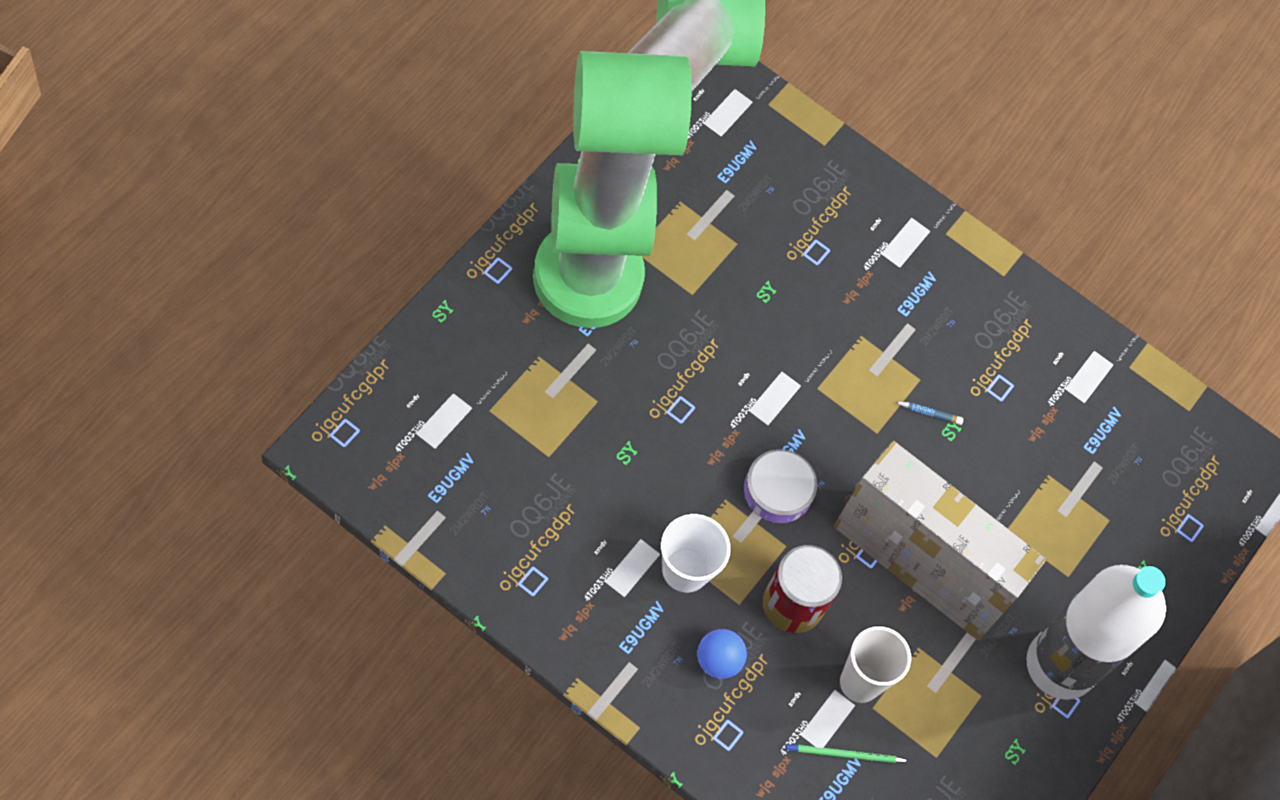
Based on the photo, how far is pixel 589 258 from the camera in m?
2.56

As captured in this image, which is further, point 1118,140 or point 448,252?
point 1118,140

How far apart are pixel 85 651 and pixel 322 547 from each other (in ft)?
1.20

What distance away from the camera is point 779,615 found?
2.50 meters

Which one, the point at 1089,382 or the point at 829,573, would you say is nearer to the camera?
the point at 829,573

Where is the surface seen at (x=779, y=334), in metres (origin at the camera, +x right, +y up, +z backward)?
(0.175, 0.082, -2.693)

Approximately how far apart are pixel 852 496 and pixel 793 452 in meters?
0.12

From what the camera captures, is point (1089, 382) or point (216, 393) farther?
point (216, 393)

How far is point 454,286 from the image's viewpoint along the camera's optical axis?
2.66 meters

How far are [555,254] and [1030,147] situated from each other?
1.21 m

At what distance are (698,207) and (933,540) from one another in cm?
57.2

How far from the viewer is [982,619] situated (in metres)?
2.51

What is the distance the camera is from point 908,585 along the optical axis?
8.455 ft

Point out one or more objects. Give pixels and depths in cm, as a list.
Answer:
- box (937, 541): 244.1 cm
- cup (693, 552): 255.7 cm

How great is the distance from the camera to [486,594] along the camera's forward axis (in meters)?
2.51

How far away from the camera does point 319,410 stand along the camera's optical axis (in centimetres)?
257.5

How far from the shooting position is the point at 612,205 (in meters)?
2.42

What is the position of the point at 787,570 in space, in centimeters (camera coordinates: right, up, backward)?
(16.9, -19.5, -244.9)
